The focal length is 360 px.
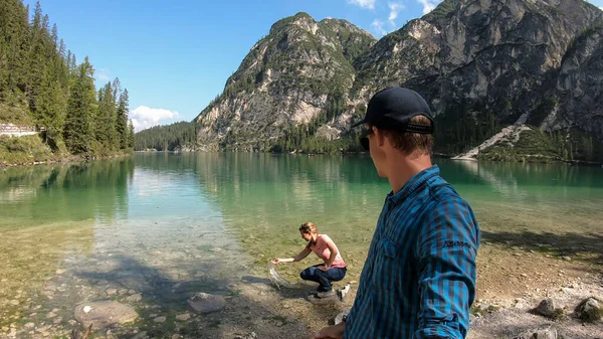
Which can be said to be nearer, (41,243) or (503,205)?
(41,243)

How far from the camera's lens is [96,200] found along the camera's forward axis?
2948 centimetres

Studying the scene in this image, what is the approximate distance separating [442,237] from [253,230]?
1808 centimetres

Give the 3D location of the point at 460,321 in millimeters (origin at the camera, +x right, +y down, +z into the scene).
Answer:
(762, 726, 1740)

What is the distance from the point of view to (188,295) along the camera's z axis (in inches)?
408

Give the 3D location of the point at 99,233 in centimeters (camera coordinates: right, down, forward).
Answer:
(-999, 319, 1803)

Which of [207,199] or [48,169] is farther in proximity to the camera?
[48,169]

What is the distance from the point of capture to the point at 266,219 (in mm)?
22500

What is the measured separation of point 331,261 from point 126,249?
9.54 metres

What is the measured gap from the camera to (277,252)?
15039 millimetres

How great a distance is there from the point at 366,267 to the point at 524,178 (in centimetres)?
7079

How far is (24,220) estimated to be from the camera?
67.6 ft

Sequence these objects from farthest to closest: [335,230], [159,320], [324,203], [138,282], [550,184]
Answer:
[550,184] → [324,203] → [335,230] → [138,282] → [159,320]

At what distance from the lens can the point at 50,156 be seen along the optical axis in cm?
7700

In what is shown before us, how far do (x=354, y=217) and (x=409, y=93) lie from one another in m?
21.8

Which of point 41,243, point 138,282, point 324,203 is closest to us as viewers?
point 138,282

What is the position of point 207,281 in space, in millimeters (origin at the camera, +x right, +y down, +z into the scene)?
(-2993, 3553, 11586)

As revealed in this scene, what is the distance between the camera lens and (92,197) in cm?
3088

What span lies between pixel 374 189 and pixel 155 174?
123ft

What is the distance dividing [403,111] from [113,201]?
3150 cm

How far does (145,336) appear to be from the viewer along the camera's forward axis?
801 centimetres

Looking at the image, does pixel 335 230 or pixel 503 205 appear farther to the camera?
pixel 503 205

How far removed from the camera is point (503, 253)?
14.9 meters
